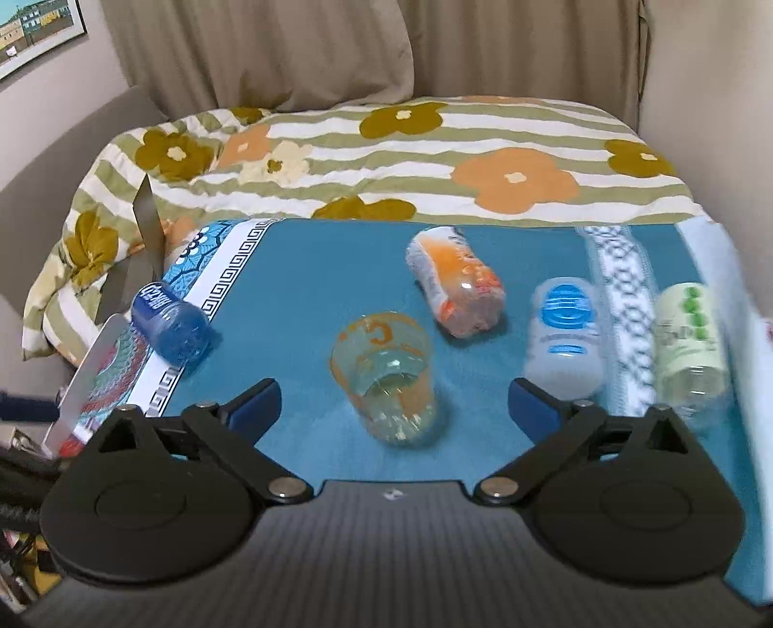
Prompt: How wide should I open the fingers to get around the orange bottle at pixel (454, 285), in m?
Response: around 0.055 m

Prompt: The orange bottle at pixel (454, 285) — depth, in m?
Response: around 0.267 m

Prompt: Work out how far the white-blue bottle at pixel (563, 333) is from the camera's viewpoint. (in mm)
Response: around 220 mm

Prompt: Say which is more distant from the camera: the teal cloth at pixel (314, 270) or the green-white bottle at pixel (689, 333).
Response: the teal cloth

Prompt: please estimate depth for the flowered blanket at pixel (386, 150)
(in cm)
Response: around 92.4 cm

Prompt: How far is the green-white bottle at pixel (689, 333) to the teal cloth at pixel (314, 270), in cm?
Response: around 36.1 cm

